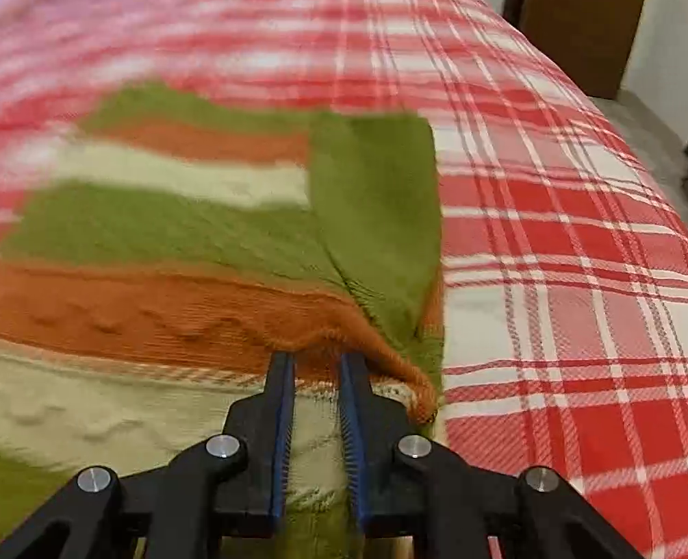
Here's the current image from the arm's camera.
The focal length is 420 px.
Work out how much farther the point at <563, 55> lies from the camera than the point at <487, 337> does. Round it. 166 centimeters
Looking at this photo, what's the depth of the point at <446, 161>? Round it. 29 centimeters
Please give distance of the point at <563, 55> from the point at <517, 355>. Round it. 238 centimeters
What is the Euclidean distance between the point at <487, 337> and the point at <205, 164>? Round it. 16 centimeters
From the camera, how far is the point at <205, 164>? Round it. 20 centimeters
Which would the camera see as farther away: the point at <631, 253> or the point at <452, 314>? The point at <631, 253>
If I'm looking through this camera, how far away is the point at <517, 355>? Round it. 18 centimeters
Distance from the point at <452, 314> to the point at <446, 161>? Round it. 13 centimeters
